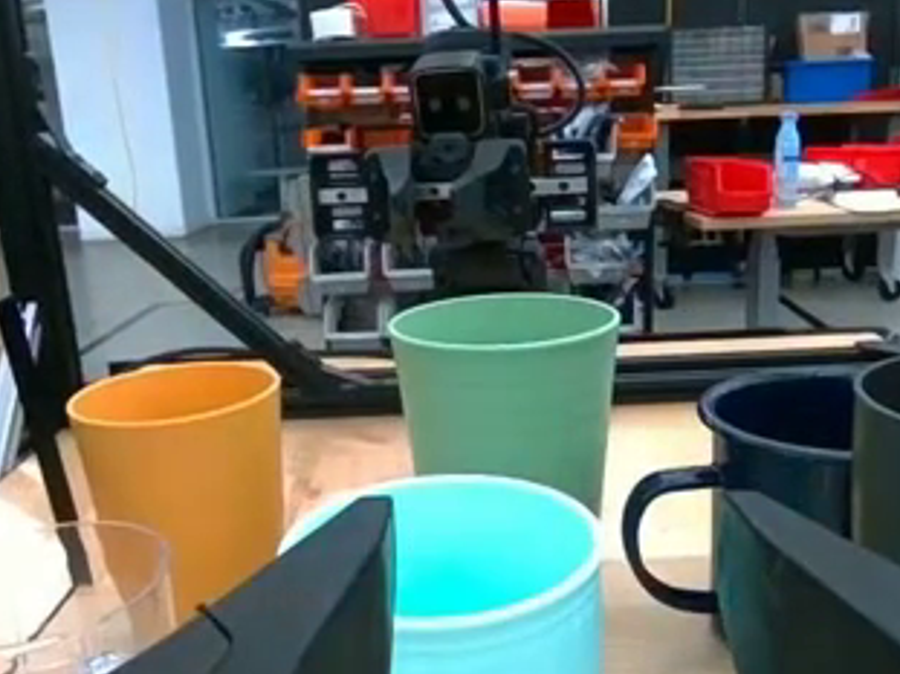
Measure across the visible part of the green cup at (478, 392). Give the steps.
True span ≈ 7.4 cm
Edges: (400, 385), (607, 406)
Span in pixels = sqrt((607 - 400)^2 + (406 - 385)^2) = 208 px
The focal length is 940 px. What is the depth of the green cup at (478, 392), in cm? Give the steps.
Distance = focal length * true span / span in pixels = 940 * 7.4 / 208 = 33.4 cm
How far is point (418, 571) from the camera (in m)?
0.29
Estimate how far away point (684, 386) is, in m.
0.76
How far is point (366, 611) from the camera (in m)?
0.09
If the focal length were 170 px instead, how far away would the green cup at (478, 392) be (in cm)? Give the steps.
Distance = focal length * true span / span in pixels = 170 * 7.4 / 208 = 6.0 cm
